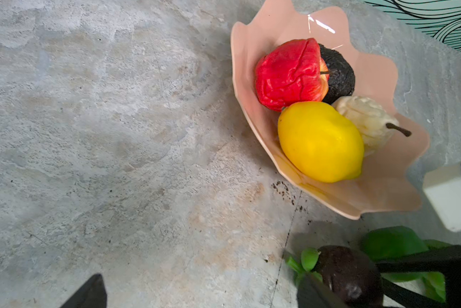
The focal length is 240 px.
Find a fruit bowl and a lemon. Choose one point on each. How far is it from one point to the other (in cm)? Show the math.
Fruit bowl: at (381, 191), depth ≈ 25.0 cm
Lemon: at (321, 140), depth ≈ 21.8 cm
Offset across the image ≈ 9.2 cm
Depth offset = 25.0 − 21.8 = 3.2 cm
Distance = √(offset across the image² + depth offset²) = √(9.2² + 3.2²) = 9.7 cm
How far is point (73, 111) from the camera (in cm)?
21.7
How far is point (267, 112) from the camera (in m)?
0.278
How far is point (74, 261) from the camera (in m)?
0.178
